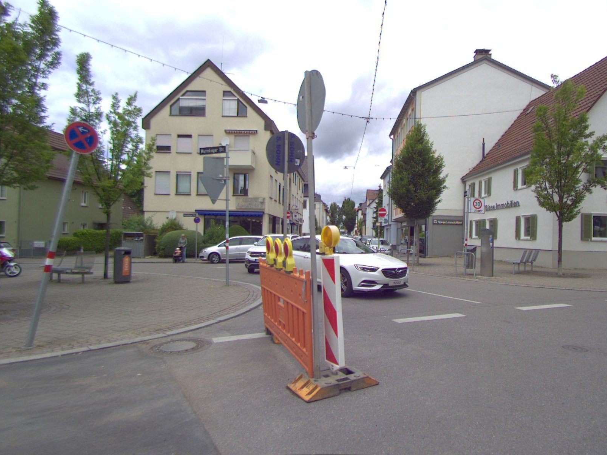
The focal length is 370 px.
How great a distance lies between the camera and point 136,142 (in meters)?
13.4

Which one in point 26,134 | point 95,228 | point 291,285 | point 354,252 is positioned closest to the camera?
point 291,285

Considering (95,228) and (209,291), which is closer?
(209,291)

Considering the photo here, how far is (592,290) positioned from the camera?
31.4 feet

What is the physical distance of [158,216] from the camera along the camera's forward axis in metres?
30.3

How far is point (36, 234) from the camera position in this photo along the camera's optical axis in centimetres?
3115

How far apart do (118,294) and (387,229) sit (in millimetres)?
39076

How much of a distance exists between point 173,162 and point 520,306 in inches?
1095

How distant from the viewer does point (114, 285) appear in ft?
34.8

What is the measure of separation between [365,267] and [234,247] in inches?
587

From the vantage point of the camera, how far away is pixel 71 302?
8084 millimetres

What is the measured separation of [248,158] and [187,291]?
19.8 m

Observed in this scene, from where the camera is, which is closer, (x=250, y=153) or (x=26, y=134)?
(x=26, y=134)

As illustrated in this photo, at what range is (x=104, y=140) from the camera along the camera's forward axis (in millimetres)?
12461

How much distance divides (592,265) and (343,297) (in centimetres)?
1421

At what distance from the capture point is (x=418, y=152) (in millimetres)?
18089

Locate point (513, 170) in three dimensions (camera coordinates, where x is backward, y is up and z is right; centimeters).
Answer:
(-1940, 297, 1128)

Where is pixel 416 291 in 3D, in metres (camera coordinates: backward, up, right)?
(-9.28, -1.57, 2.88)

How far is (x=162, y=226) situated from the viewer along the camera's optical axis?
1081 inches

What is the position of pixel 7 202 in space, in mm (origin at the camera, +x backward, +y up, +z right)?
(-29664, 1799, -22153)

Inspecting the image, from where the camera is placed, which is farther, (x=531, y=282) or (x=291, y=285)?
(x=531, y=282)

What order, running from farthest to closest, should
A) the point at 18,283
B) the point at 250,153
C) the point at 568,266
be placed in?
the point at 250,153
the point at 568,266
the point at 18,283

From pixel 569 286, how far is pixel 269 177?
23769 millimetres
